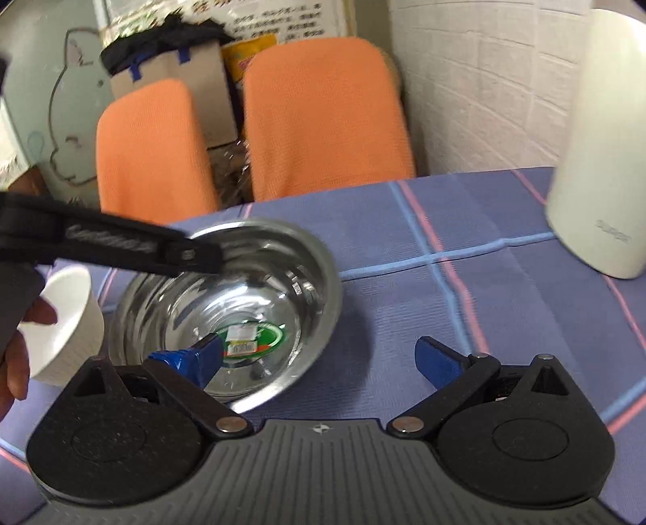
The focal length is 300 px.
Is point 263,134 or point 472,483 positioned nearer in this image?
point 472,483

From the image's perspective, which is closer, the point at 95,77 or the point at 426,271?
the point at 426,271

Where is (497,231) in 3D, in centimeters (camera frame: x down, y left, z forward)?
(-2.7, -14.9, 22.5)

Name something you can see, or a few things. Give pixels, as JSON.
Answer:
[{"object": "small white ribbed bowl", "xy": [65, 323]}]

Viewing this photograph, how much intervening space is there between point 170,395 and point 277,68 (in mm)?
708

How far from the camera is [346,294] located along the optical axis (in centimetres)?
20.3

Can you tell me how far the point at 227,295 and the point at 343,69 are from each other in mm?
630

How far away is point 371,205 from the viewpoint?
0.272 meters

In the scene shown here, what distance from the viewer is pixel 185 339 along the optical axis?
0.528 ft

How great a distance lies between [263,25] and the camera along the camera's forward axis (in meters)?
0.797

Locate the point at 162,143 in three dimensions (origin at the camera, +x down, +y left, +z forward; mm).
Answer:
(-284, 378, 600)

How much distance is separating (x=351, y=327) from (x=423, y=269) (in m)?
0.069

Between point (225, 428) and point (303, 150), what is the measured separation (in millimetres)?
675

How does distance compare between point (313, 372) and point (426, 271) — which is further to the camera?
point (426, 271)

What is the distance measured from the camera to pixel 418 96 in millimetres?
794

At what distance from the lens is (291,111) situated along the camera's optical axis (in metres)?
0.622

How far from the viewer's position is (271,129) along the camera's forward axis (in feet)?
2.078

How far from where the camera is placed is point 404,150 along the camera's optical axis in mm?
664
